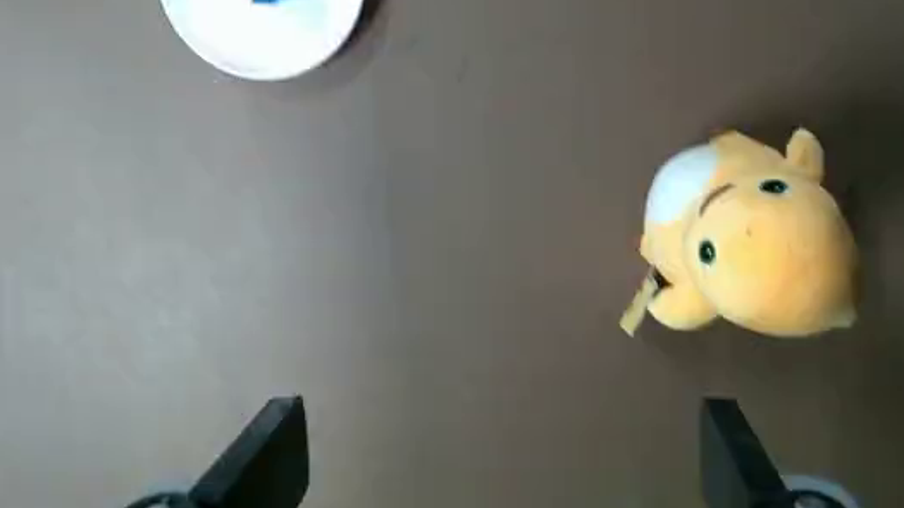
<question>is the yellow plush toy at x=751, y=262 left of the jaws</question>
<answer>Nope.</answer>
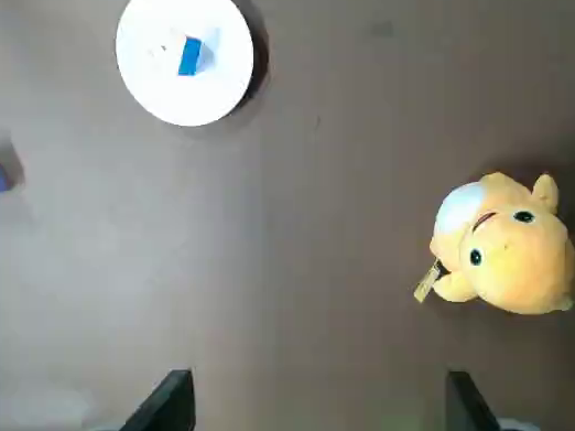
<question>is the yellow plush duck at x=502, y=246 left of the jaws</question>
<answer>Nope.</answer>
